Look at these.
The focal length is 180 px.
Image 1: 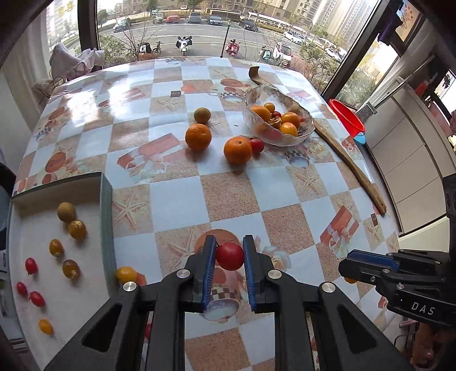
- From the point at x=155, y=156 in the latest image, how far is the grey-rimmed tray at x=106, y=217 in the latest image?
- 10.7cm
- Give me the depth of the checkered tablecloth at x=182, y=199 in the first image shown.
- 20.7cm
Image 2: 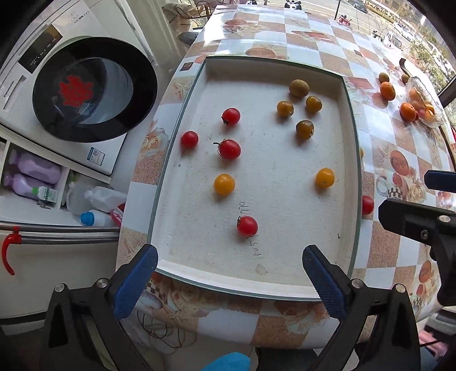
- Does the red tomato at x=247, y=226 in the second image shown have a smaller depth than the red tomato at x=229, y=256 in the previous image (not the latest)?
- no
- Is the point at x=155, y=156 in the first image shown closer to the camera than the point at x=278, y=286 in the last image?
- no
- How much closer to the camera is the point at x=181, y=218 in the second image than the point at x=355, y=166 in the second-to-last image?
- 10.4cm
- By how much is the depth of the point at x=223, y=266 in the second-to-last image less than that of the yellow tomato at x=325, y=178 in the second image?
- 5.3cm
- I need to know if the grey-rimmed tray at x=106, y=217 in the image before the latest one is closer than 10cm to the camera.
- no
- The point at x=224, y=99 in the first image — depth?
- 30.7cm
